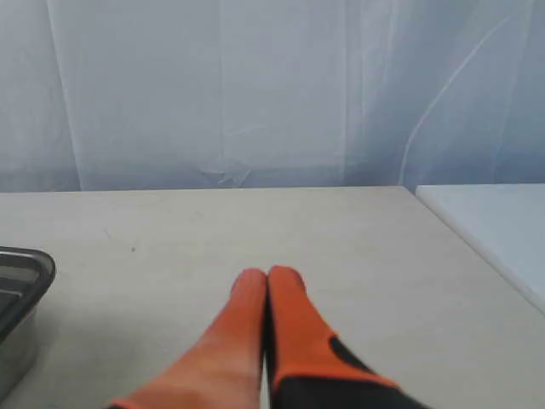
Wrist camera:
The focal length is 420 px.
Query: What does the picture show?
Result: It shows an orange gripper over a pale table, with a dark-rimmed grey container at the left edge and a bluish sheet behind.
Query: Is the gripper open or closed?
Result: The gripper looks closed, with its two fingertips touching.
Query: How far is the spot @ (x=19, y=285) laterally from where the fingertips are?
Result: left 19.1 centimeters
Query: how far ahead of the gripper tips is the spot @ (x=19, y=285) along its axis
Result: 17.9 centimeters
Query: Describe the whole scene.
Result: Two orange and black gripper fingers reach over a mostly bare, pale tabletop. Part of a grey container with a dark rim is visible at the left edge, and a white surface lies to the right. A pale blue, wrinkled sheet hangs behind the table.
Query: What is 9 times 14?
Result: It's 126.
